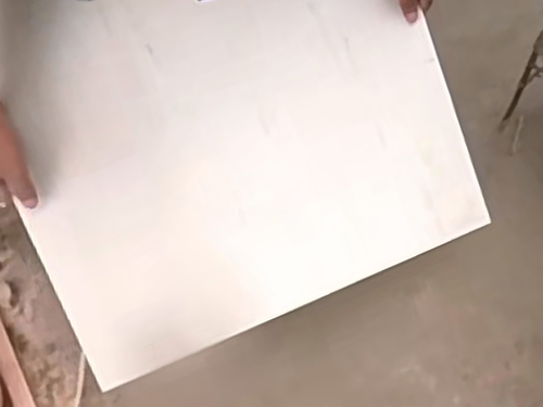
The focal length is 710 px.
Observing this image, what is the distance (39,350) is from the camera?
1453 mm

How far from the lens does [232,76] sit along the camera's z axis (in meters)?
1.03

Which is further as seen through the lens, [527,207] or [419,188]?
[527,207]

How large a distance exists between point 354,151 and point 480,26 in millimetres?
670

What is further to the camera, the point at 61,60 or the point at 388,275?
the point at 388,275

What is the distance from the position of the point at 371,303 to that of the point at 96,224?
22.12 inches

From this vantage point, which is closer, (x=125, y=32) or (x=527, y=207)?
(x=125, y=32)

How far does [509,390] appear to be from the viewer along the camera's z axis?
1327 millimetres

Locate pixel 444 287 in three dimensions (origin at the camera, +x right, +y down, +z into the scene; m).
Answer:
(0.342, 0.163, 1.375)

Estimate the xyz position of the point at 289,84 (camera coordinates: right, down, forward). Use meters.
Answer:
(0.030, -0.174, 1.033)

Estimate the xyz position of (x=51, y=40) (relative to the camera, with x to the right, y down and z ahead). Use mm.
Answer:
(-275, -213, 967)

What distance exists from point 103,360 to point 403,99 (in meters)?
0.56

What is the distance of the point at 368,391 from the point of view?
4.409ft

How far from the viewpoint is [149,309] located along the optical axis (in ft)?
3.58

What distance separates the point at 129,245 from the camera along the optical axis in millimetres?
1072

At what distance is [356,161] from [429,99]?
143mm

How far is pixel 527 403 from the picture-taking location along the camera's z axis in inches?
51.87

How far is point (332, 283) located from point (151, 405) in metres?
0.48

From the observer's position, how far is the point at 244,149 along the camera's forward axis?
1.06 meters

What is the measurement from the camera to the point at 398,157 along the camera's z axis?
105.3 centimetres

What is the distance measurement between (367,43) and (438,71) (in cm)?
11.5
